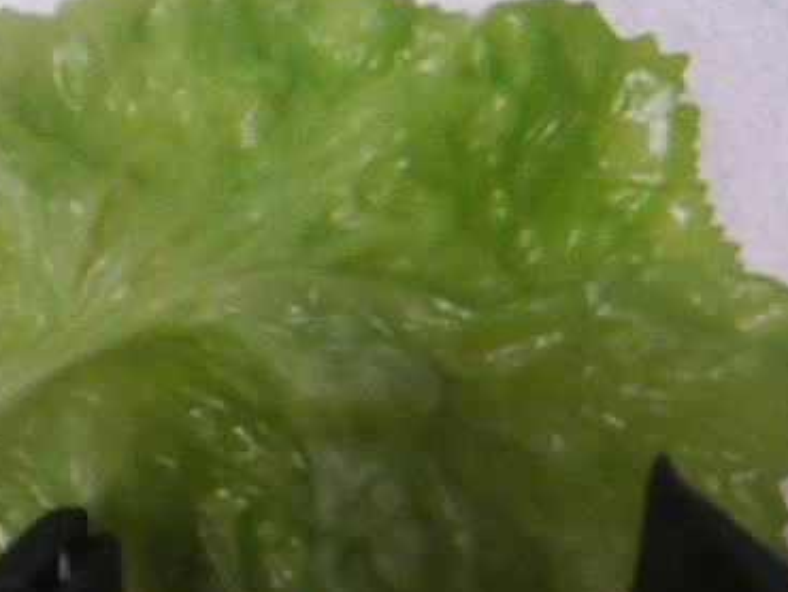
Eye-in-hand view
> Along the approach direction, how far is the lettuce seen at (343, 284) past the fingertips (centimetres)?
3.0 centimetres.
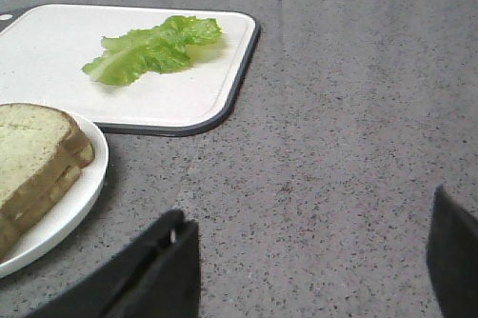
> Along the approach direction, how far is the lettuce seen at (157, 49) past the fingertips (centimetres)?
40.4 centimetres.
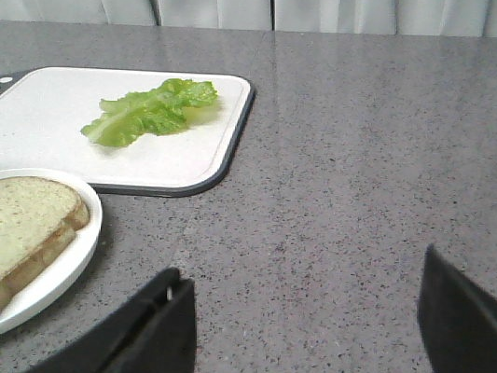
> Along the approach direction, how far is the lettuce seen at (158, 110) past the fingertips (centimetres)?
40.5 centimetres.
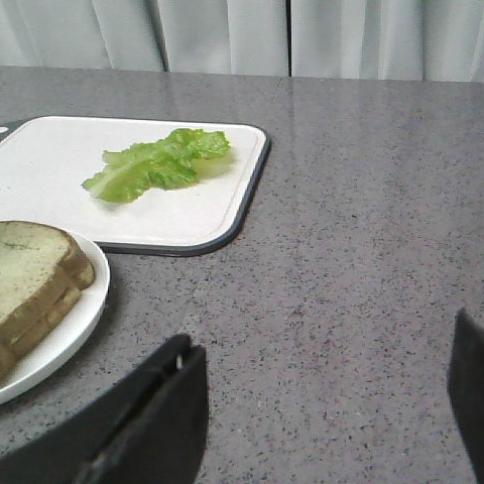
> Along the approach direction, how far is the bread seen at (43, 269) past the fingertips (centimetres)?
22.4 centimetres.
